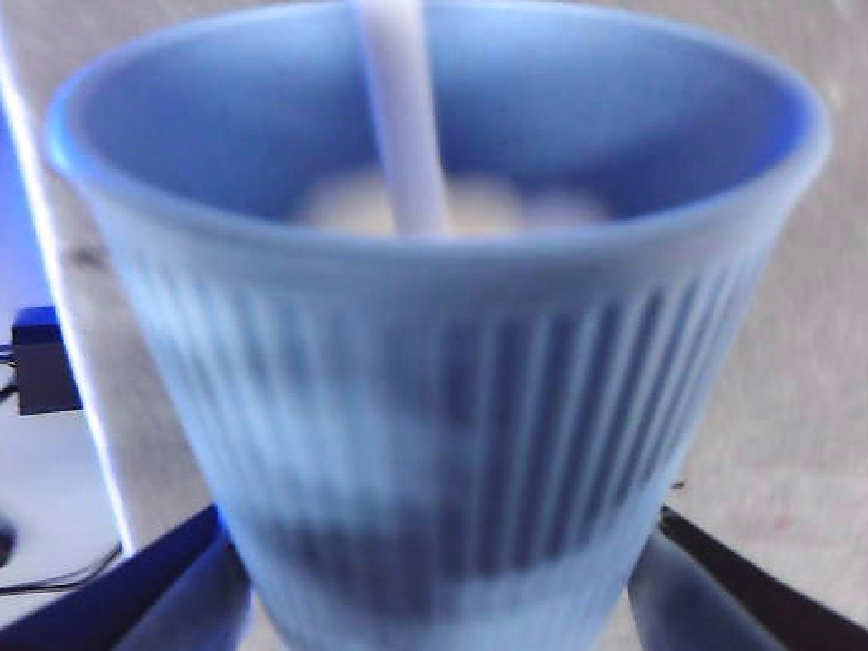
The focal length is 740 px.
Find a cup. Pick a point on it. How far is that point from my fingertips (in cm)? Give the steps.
Where the fingertips would meet: pixel (442, 507), depth ≈ 13.4 cm
Cup: pixel (438, 428), depth ≈ 6.6 cm
Forward = object depth − fingertip depth = 6.6 − 13.4 = -6.8 cm
Right of the fingertips ≈ 0.0 cm
Down from the fingertips ≈ -2.0 cm
Total distance = √(forward² + right² + down²) = √((-6.8)² + 0.0² + (-2.0)²) = 7.1 cm
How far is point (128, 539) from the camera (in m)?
0.190
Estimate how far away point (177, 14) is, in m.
0.147
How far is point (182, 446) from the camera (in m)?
0.186
